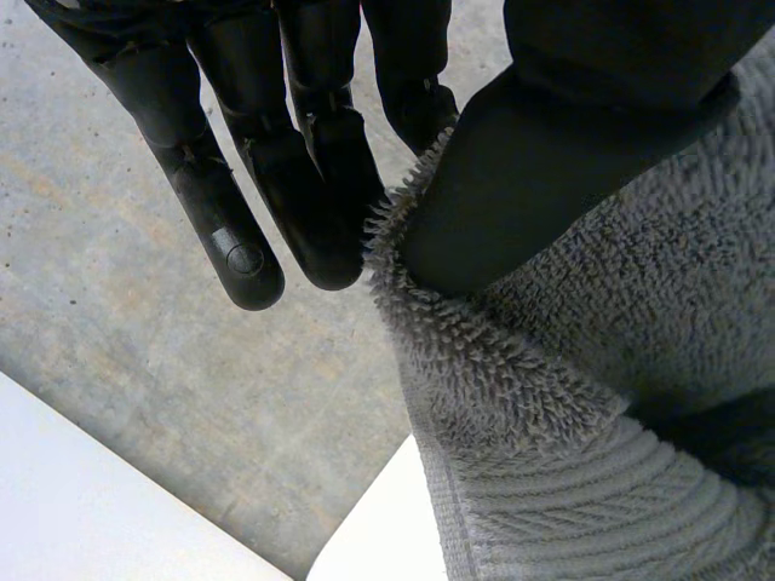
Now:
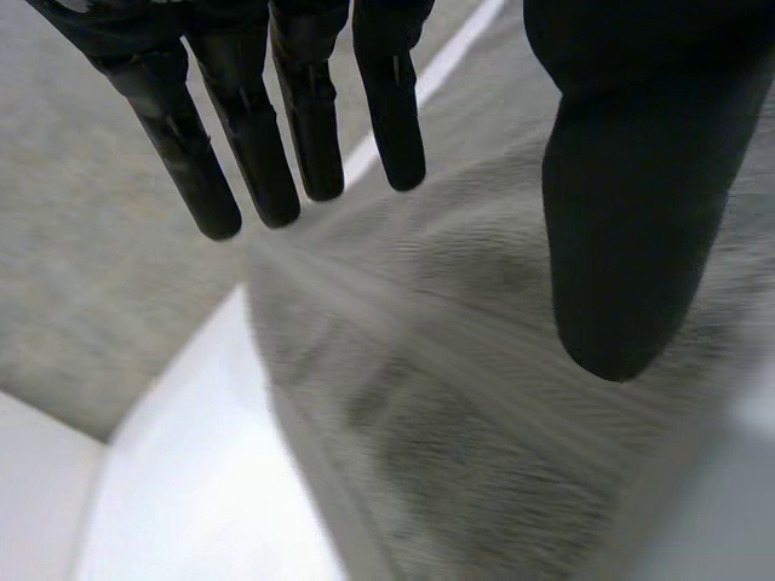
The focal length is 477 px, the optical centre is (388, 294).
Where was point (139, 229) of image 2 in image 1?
[328, 386]
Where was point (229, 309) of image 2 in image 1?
[406, 461]
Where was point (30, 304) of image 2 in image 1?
[246, 454]
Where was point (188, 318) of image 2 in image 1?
[368, 464]
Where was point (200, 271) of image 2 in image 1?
[378, 420]
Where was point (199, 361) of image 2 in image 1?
[381, 518]
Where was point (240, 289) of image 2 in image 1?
[414, 438]
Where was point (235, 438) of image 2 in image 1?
out of view
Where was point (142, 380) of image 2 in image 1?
[330, 522]
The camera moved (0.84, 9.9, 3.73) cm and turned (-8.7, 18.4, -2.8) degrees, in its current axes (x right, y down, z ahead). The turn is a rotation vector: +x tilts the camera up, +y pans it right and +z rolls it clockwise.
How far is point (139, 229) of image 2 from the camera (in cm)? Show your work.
In image 1: (328, 386)
Lens distortion: small
Corrected for the turn = (328, 386) rotated by (8.7, -18.4, 2.8) degrees = (159, 310)
Parallax in y = 310 - 229 = 81 px
Pixels from centre = 310 - 294 = 16 px
Depth = (focal length · move down - pixels from centre · move ahead) / parallax = (477 · 9.9 - 16 · 3.73) / 81 = (4722.3 - 59.68) / 81 = 4662.62 / 81 = 57.6 cm
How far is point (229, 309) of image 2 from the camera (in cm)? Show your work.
In image 1: (406, 461)
Lens distortion: small
Corrected for the turn = (406, 461) rotated by (8.7, -18.4, 2.8) degrees = (245, 385)
Parallax in y = 385 - 309 = 76 px
Pixels from centre = 385 - 294 = 91 px
Depth = (focal length · move down - pixels from centre · move ahead) / parallax = (477 · 9.9 - 91 · 3.73) / 76 = (4722.3 - 339.43) / 76 = 4382.87 / 76 = 57.7 cm
